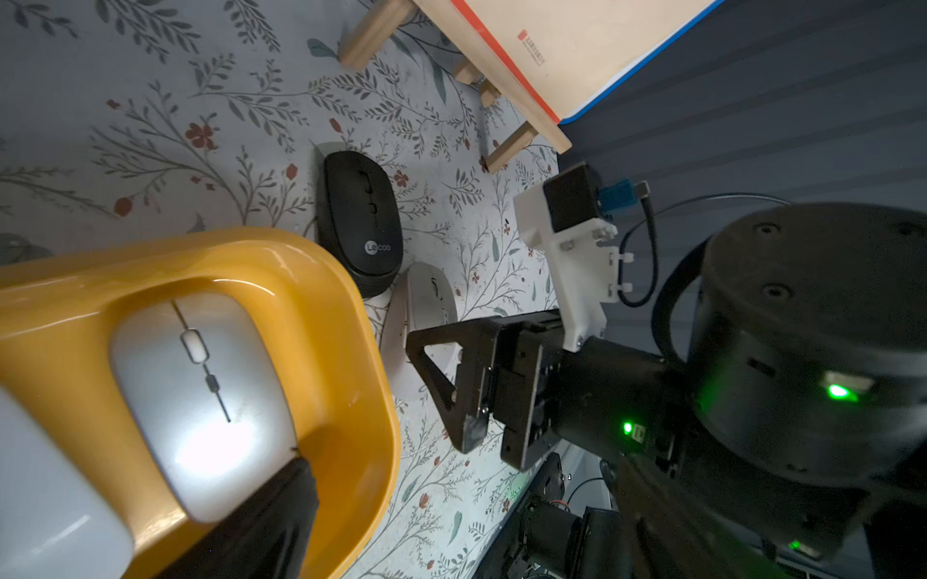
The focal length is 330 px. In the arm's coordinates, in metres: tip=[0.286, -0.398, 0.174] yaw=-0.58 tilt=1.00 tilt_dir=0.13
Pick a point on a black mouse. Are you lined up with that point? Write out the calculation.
Black mouse: pixel (358, 212)
Where the gripper would land, going straight down: (283, 406)
Gap right in the picture ≈ 0.039 m
Gap up in the picture ≈ 0.112 m
Picture right, in the arm's axes = (cos(yaw), sin(yaw)) = (cos(-0.58), sin(-0.58)) = (0.836, -0.548)
Picture up, in the arm's axes = (-sin(yaw), cos(yaw)) = (0.548, 0.836)
Move = gap right · picture right + gap up · picture up = 0.039 · (0.836, -0.548) + 0.112 · (0.548, 0.836) = (0.094, 0.072) m
Goal = tip + move = (0.286, -0.398) + (0.094, 0.072) = (0.380, -0.326) m
Distance to move = √(0.094² + 0.072²) = 0.118 m
Lined up (within 0.02 m)? 0.118 ≥ 0.02, so no
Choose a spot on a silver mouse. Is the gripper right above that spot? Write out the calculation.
Silver mouse: pixel (191, 363)
Where the gripper would land, going straight down: (283, 406)
Gap right in the picture ≈ -0.042 m
Gap up in the picture ≈ 0.025 m
Picture right, in the arm's axes = (cos(yaw), sin(yaw)) = (cos(-0.58), sin(-0.58)) = (0.836, -0.548)
Picture up, in the arm's axes = (-sin(yaw), cos(yaw)) = (0.548, 0.836)
Move = gap right · picture right + gap up · picture up = -0.042 · (0.836, -0.548) + 0.025 · (0.548, 0.836) = (-0.021, 0.044) m
Goal = tip + move = (0.286, -0.398) + (-0.021, 0.044) = (0.265, -0.354) m
Distance to move = √((-0.021)² + 0.044²) = 0.049 m
Lined up (within 0.02 m)? 0.049 ≥ 0.02, so no
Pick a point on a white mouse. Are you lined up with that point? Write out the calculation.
White mouse: pixel (423, 306)
Where the gripper would land, going straight down: (283, 406)
Gap right in the picture ≈ 0.094 m
Gap up in the picture ≈ 0.056 m
Picture right, in the arm's axes = (cos(yaw), sin(yaw)) = (cos(-0.58), sin(-0.58)) = (0.836, -0.548)
Picture up, in the arm's axes = (-sin(yaw), cos(yaw)) = (0.548, 0.836)
Move = gap right · picture right + gap up · picture up = 0.094 · (0.836, -0.548) + 0.056 · (0.548, 0.836) = (0.109, -0.005) m
Goal = tip + move = (0.286, -0.398) + (0.109, -0.005) = (0.395, -0.403) m
Distance to move = √(0.109² + (-0.005)²) = 0.109 m
Lined up (within 0.02 m)? 0.109 ≥ 0.02, so no
